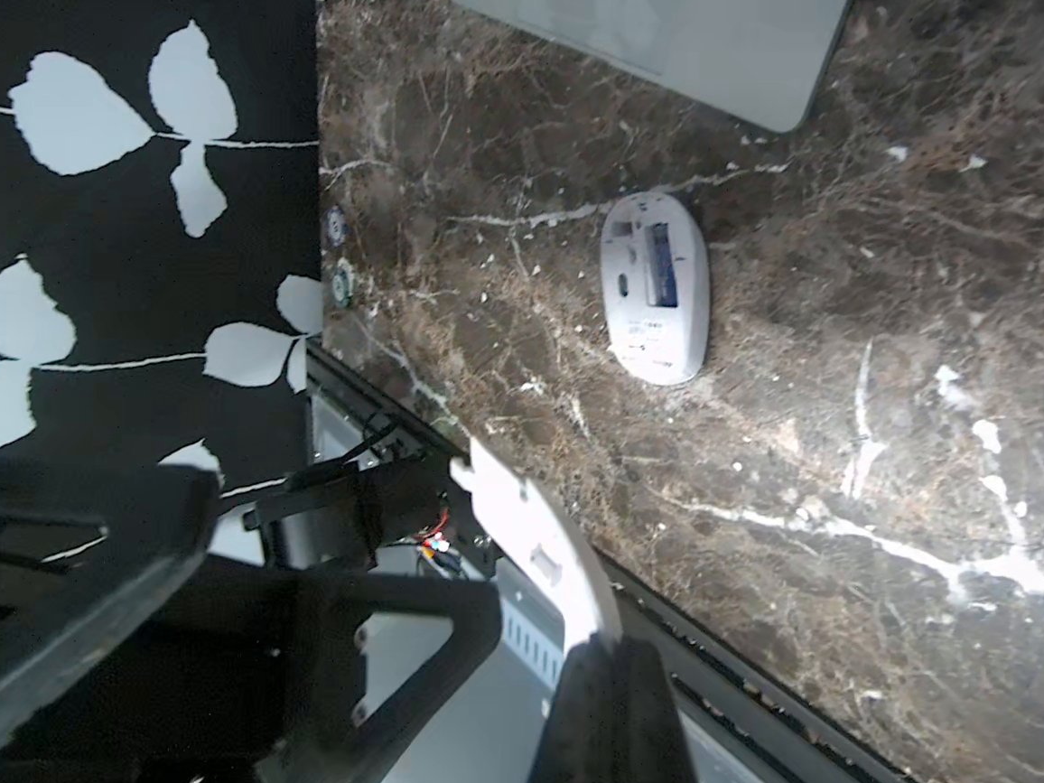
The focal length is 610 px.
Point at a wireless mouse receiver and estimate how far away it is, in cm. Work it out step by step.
Pixel: (652, 241)
Endpoints: (603, 292), (708, 285)
Size in the image = sqrt((708 - 603)**2 + (292 - 285)**2) = 105 px
True size ~ 5.9 cm
Distance from the camera = focal length * true size / size in the image = 610 * 5.9 / 105 = 34.3 cm
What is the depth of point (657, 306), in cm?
31.7
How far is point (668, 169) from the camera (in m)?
0.338
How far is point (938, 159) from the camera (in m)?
0.243
